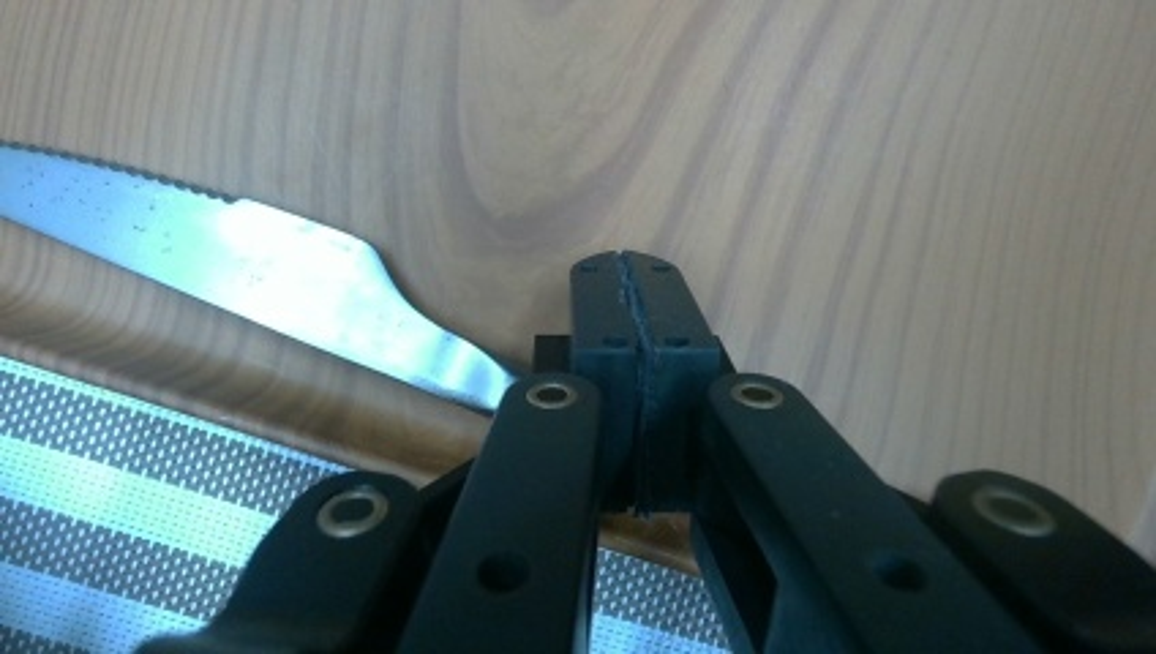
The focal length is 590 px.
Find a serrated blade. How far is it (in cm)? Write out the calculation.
Pixel: (238, 252)
Endpoints: (237, 313), (278, 211)
Size in the image = √((278 - 237)² + (313 - 211)²) = 110 px
Real size ≈ 2.0 cm
Distance = focal length × real size / size in the image = 590 × 2.0 / 110 = 10.7 cm
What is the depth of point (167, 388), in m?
0.099
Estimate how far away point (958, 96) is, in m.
0.114
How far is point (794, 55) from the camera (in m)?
0.114
